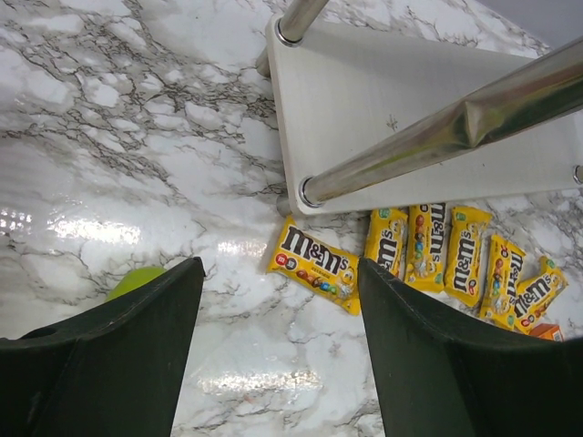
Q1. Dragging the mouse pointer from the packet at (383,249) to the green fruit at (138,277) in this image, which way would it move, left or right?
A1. left

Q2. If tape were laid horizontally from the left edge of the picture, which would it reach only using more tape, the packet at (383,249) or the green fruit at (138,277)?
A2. the packet

